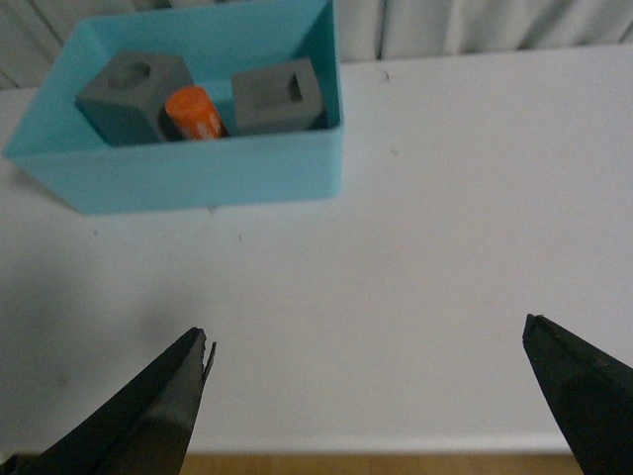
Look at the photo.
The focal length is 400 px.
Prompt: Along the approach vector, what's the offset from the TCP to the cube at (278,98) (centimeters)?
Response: 34.5

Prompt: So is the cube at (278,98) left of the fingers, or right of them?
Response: left

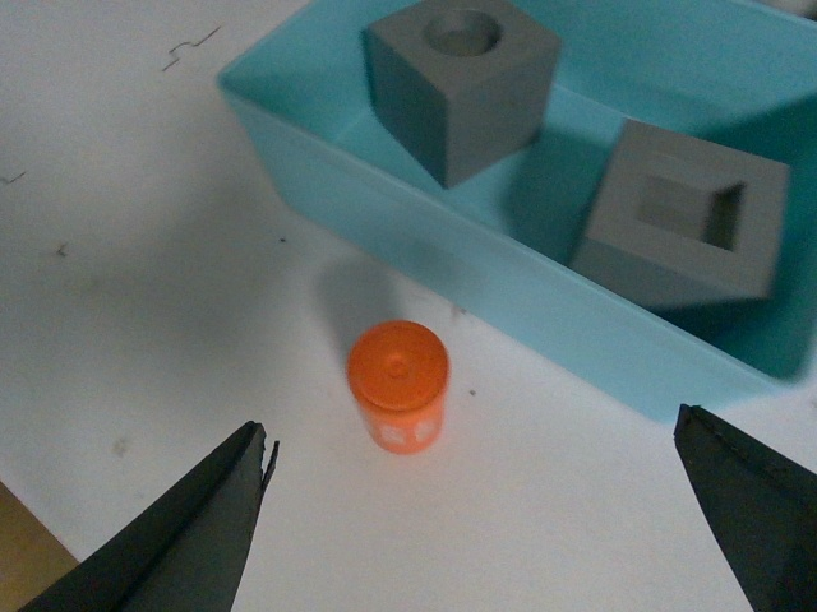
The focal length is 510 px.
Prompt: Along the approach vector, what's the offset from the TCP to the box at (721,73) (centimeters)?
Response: 29.8

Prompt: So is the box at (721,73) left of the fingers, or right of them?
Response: right

